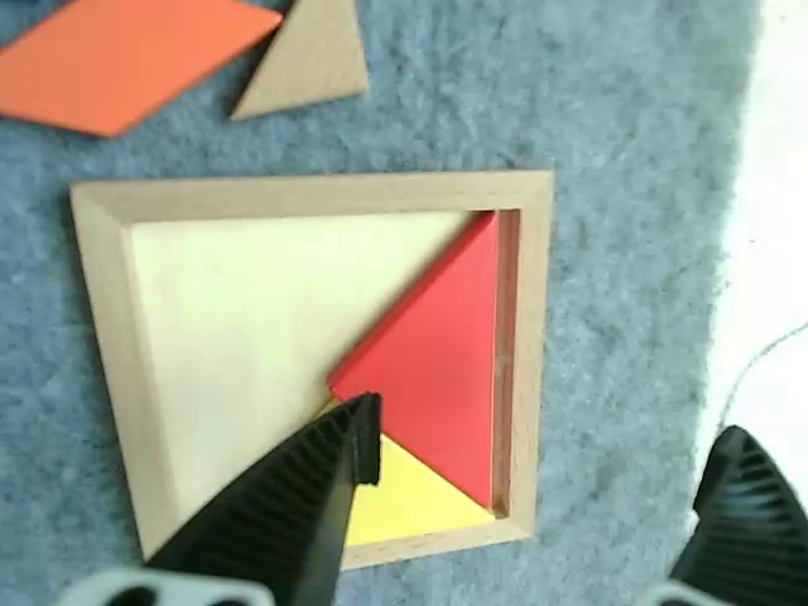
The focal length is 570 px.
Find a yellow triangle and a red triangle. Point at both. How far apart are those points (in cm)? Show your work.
Yellow triangle: at (410, 499), depth ~ 17.3 cm
Red triangle: at (434, 352), depth ~ 16.2 cm
Difference across the image ~ 4.6 cm
Depth difference = 17.3 - 16.2 = 1.1 cm
Straight-line distance = sqrt(difference across the image**2 + depth difference**2) = sqrt(4.6**2 + 1.1**2) = 4.7 cm
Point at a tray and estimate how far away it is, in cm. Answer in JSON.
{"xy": [109, 341], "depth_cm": 14.2}
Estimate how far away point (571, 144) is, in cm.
16.4
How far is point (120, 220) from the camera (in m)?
0.13
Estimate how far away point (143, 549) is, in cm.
15.7
